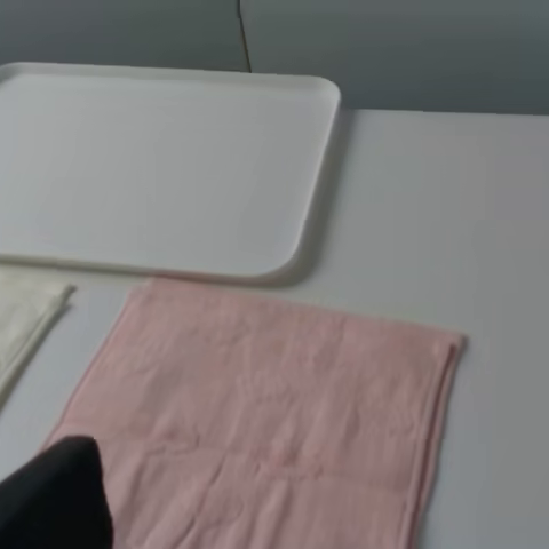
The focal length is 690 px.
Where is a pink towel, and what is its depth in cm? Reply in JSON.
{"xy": [270, 422], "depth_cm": 45.1}
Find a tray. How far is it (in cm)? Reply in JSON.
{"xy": [156, 170], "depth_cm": 60.2}
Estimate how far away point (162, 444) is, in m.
0.44
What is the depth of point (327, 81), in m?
0.67
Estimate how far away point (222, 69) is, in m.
0.77
